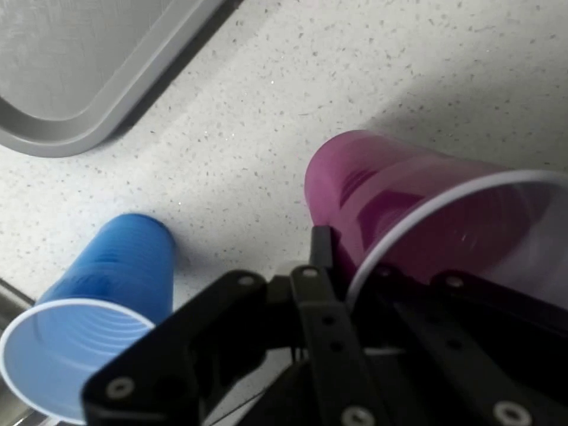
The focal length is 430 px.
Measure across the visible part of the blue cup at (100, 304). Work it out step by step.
Actual span ~ 13.3 cm
Edge pixels: (25, 402), (163, 225)
Apparent span = sqrt((163 - 25)**2 + (402 - 225)**2) = 224 px
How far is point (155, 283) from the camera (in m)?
0.247
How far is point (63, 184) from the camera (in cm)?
29.9
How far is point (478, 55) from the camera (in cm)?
25.9
